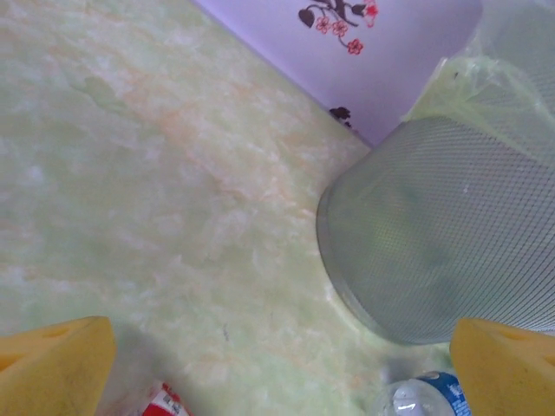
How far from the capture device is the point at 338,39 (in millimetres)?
451

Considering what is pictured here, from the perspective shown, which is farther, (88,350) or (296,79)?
(296,79)

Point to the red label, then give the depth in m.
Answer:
(165,403), 0.174 m

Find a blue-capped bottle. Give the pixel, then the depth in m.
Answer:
[421, 399], 0.277 m

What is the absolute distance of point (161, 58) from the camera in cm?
35.6

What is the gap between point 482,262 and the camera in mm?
236

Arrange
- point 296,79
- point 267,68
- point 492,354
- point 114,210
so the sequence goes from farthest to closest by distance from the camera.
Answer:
point 296,79 > point 267,68 > point 114,210 > point 492,354

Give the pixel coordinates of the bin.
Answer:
[451, 234]

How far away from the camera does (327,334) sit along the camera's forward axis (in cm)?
31.1

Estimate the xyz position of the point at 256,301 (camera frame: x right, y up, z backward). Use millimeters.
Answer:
(-18, -79, -287)

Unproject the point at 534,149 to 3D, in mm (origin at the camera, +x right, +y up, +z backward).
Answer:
(145, 33, -190)

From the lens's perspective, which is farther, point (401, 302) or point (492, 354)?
point (401, 302)

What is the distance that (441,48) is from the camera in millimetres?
426

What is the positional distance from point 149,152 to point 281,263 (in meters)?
0.154

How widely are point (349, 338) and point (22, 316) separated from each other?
25.8 centimetres

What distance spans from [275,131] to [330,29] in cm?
16.7

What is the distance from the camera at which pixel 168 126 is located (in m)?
0.320

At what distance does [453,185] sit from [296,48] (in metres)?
0.329

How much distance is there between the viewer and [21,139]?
0.242 metres

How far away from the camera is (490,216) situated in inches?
8.70
